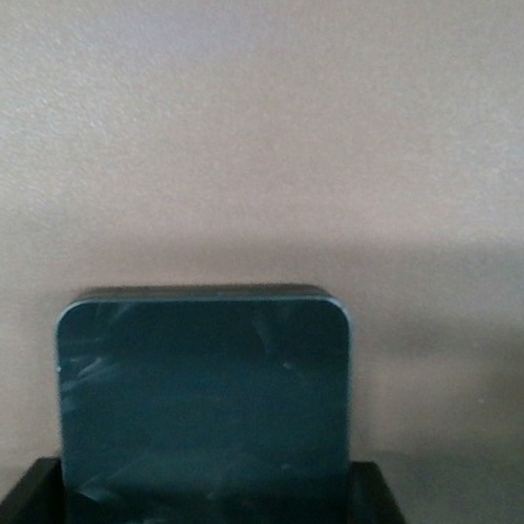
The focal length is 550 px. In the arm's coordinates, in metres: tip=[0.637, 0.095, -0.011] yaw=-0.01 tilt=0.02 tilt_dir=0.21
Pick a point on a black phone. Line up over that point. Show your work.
Black phone: at (202, 422)
Going straight down, the gripper lands at: (211, 480)
Gap right in the image ≈ -0.001 m
Gap up in the image ≈ 0.028 m
Image right, in the arm's axes = (cos(yaw), sin(yaw)) = (cos(-0.01), sin(-0.01)) = (1.000, -0.010)
Image up, in the arm's axes = (-sin(yaw), cos(yaw)) = (0.010, 1.000)
Move = gap right × image right + gap up × image up = -0.001 × (1.000, -0.010) + 0.028 × (0.010, 1.000) = (-0.001, 0.028) m
New position = tip + move = (0.637, 0.095) + (-0.001, 0.028) = (0.636, 0.123) m
Length of the move = √((-0.001)² + 0.028²) = 0.028 m
Lined up before moving (within 0.02 m)? 0.028 ≥ 0.02, so no
